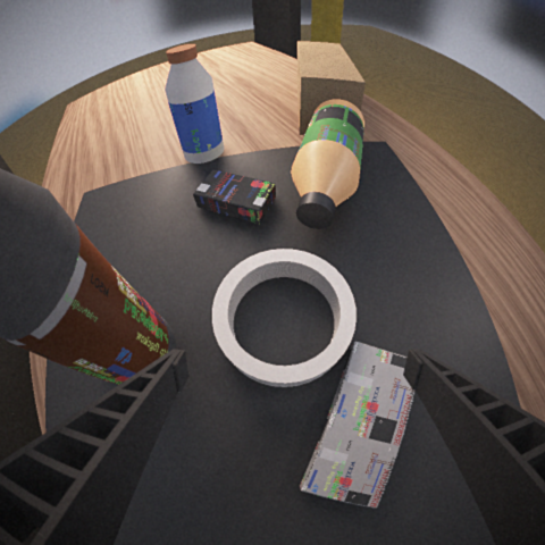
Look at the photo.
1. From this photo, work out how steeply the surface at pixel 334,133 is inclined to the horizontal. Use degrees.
2
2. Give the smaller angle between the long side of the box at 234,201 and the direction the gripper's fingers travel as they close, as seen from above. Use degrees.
21
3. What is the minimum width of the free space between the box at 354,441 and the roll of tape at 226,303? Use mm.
4
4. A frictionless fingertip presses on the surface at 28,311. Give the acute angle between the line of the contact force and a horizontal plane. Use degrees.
0
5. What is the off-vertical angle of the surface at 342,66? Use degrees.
90
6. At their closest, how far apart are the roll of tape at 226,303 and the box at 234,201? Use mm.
46
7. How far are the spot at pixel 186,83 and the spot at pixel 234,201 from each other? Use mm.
132
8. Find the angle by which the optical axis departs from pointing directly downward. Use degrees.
30
